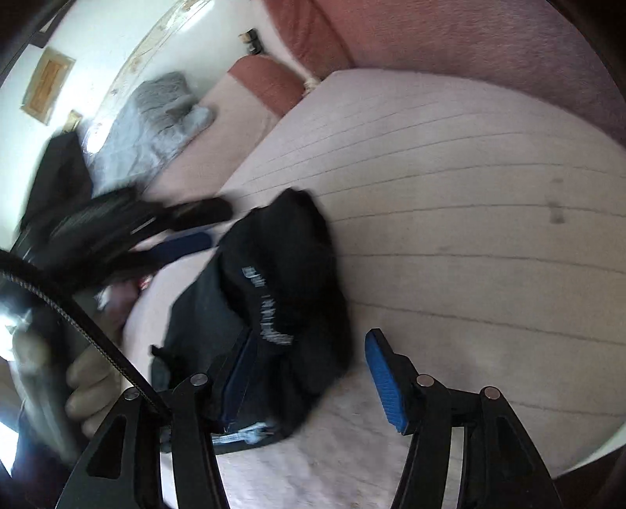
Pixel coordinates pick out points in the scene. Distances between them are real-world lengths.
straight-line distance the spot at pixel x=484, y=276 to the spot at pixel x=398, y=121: 19.3 cm.
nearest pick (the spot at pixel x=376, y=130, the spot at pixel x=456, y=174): The spot at pixel x=456, y=174.
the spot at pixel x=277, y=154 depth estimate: 38.8 cm.
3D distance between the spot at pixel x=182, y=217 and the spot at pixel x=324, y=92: 46.1 cm.
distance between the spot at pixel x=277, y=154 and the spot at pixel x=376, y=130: 20.9 cm.
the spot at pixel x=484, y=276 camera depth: 10.9 cm.
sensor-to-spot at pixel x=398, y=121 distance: 21.3 cm.
